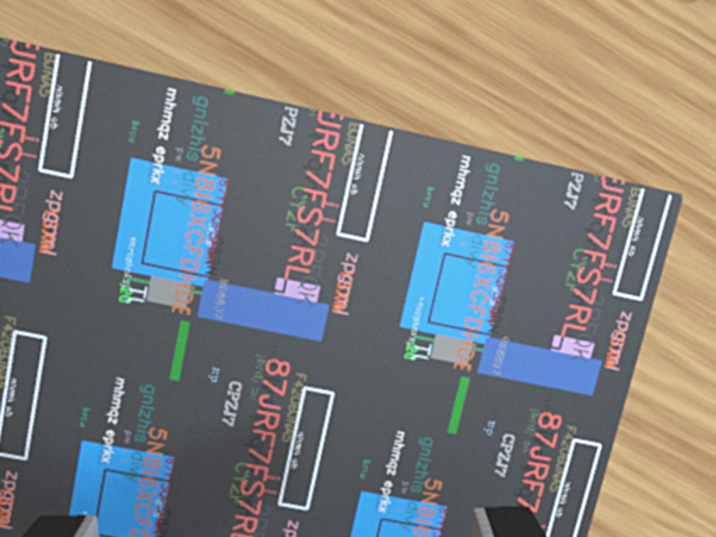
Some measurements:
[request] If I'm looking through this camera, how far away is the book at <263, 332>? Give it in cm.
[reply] 20.5 centimeters
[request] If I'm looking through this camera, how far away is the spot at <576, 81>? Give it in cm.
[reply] 23.1 centimeters
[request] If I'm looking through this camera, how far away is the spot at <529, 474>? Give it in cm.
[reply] 21.4 centimeters
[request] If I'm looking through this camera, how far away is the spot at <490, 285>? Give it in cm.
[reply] 20.6 centimeters
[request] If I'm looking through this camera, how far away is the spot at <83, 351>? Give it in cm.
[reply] 20.3 centimeters
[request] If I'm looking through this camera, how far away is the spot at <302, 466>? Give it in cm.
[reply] 21.1 centimeters
